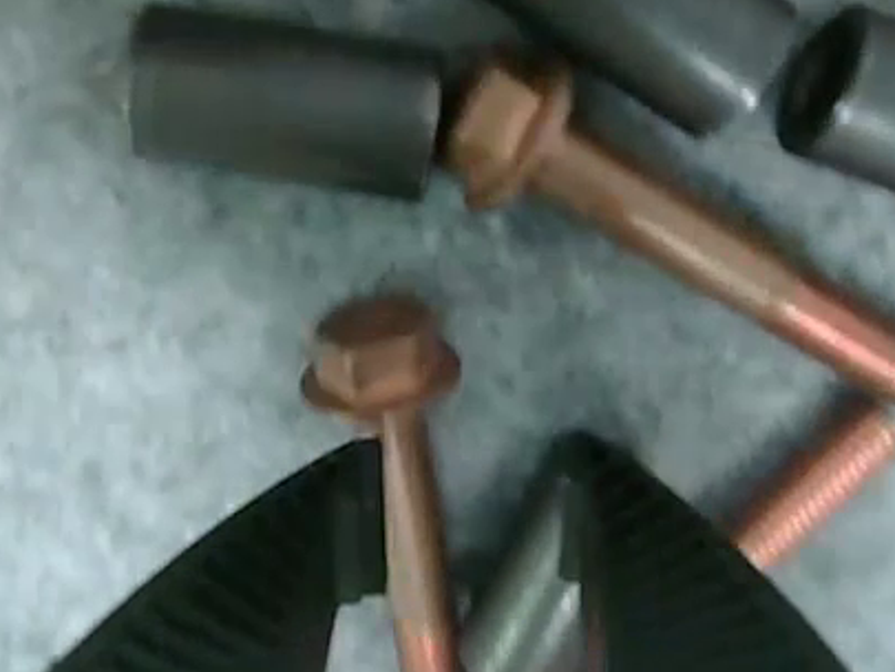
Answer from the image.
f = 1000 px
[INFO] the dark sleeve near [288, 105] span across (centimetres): 1.7
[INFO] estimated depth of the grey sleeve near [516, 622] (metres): 0.136
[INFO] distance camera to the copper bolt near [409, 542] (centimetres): 13.8
